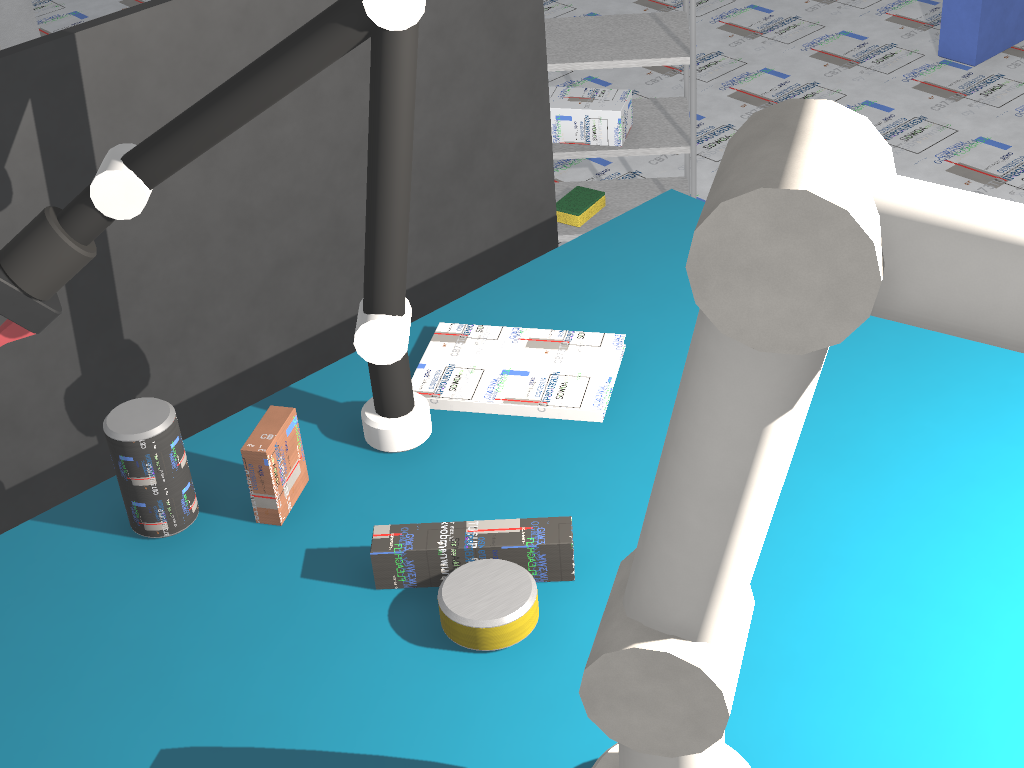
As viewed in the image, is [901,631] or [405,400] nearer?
[901,631]

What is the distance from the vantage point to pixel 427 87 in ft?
6.220

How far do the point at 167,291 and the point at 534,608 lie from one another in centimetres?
70.8

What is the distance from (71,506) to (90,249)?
25.2 centimetres

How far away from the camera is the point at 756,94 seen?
3725mm

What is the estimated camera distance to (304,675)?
4.106 feet

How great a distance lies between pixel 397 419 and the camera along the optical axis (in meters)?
1.485

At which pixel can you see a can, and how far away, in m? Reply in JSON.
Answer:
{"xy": [151, 467], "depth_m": 1.364}

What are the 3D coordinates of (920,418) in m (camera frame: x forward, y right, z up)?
(1.483, 0.404, -0.034)

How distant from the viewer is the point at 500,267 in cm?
211.6

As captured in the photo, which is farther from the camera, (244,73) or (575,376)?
(575,376)

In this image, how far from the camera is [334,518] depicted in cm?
142.0

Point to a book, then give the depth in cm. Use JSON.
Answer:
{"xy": [520, 371], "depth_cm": 157.7}

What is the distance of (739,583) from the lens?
91.9 cm

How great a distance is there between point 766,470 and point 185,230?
104.6 centimetres

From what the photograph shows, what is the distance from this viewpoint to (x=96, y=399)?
1.740 m

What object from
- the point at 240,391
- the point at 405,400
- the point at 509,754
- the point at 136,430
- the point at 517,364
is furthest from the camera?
the point at 240,391

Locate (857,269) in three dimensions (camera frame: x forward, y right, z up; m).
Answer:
(0.740, 0.171, 0.057)

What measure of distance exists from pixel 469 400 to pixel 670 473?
67.2 centimetres
